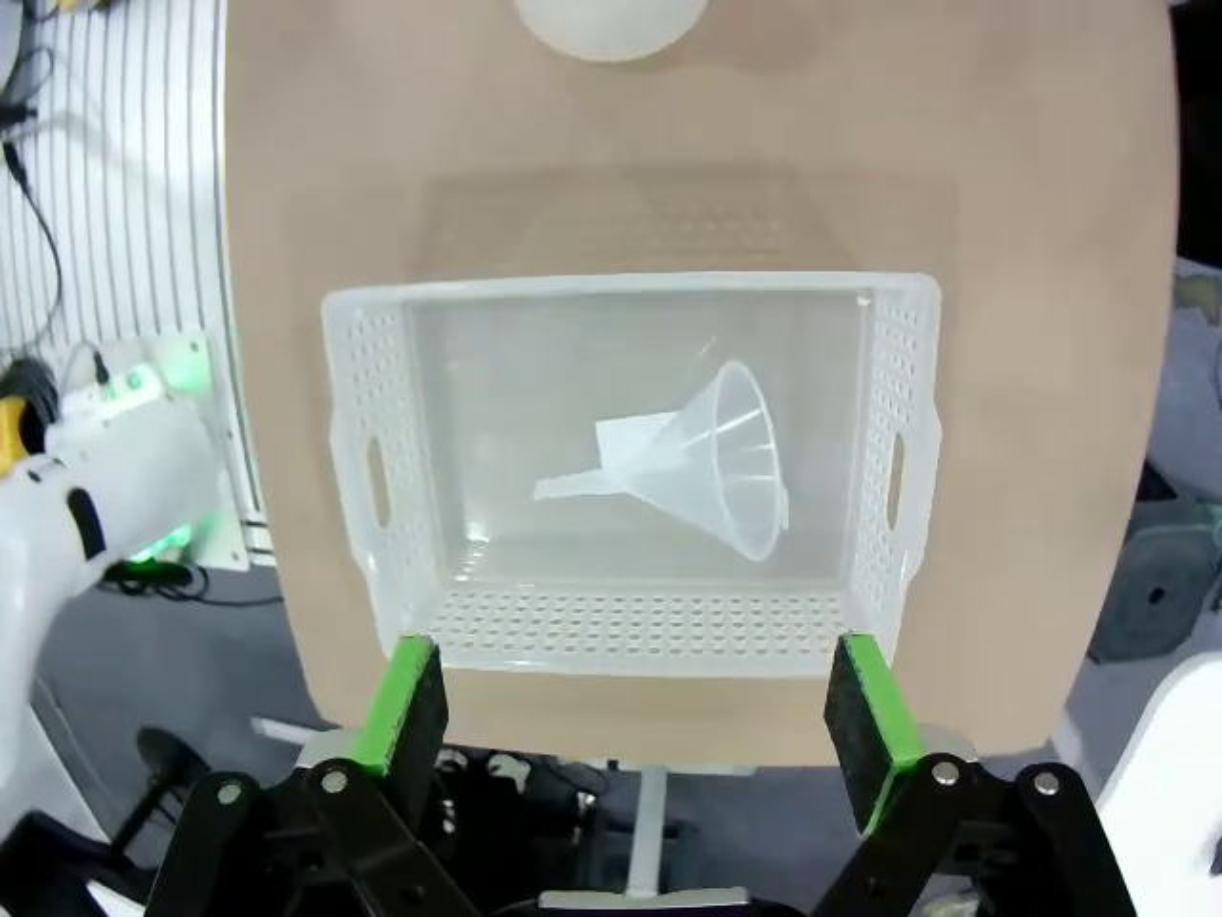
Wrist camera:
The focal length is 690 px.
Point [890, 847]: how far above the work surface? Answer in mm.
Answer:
roughly 320 millimetres
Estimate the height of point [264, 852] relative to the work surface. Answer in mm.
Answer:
roughly 323 millimetres
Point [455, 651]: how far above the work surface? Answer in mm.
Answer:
roughly 69 millimetres
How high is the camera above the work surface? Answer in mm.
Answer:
roughly 375 millimetres
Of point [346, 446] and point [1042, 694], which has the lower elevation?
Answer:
point [1042, 694]
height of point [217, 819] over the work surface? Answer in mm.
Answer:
roughly 324 millimetres
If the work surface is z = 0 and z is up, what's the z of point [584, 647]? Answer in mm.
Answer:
roughly 59 millimetres
